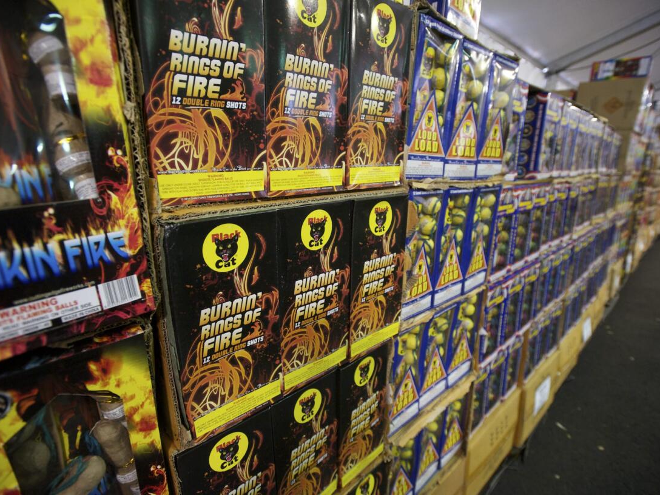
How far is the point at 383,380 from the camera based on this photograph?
113 centimetres

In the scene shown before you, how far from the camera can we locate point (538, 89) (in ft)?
5.54

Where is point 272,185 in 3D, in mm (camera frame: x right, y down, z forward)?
(-117, -126, 694)

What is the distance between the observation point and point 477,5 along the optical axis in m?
1.28

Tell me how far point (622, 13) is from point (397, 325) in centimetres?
627

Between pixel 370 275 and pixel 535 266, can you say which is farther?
pixel 535 266

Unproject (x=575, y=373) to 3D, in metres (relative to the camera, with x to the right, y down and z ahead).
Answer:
(2.40, 1.23, 3.25)

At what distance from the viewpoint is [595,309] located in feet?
12.1

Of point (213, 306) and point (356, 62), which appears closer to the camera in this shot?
point (213, 306)

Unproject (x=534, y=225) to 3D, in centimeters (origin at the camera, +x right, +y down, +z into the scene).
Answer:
(120, -13, 195)

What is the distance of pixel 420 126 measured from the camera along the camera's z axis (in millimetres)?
1022

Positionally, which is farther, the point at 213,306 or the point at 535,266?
the point at 535,266

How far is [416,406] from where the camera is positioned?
1.34m

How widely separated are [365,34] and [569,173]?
2159 mm

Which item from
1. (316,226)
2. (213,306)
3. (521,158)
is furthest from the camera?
(521,158)

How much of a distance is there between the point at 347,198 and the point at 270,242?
0.80ft

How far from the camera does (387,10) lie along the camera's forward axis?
32.2 inches

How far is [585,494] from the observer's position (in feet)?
6.67

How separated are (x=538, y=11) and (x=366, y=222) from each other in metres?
4.74

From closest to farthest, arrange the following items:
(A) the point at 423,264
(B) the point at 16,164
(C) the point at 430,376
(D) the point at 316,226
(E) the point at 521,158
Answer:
(B) the point at 16,164
(D) the point at 316,226
(A) the point at 423,264
(C) the point at 430,376
(E) the point at 521,158

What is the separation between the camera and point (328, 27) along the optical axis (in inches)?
27.4

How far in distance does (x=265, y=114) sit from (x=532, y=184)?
5.36 feet

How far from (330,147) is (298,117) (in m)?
0.11
